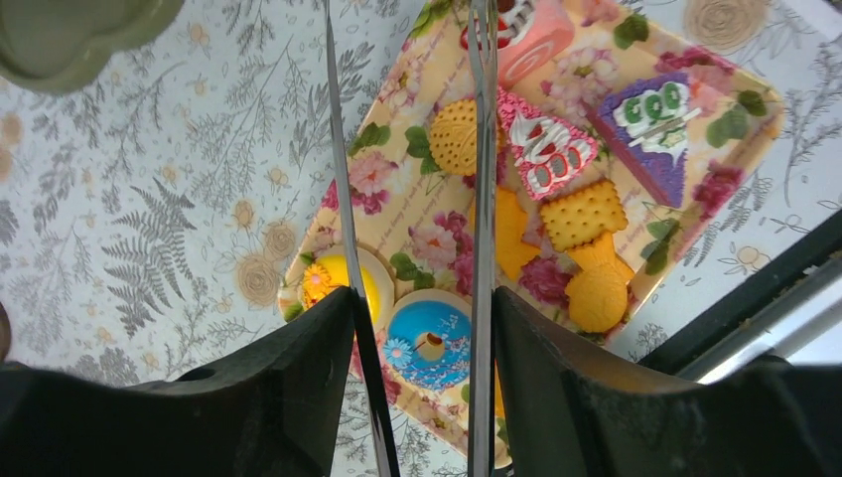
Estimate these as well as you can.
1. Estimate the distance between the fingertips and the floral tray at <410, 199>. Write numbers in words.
Sixteen centimetres
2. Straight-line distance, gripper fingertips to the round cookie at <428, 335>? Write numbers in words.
Fourteen centimetres
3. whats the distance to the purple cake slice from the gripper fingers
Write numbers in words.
Sixteen centimetres
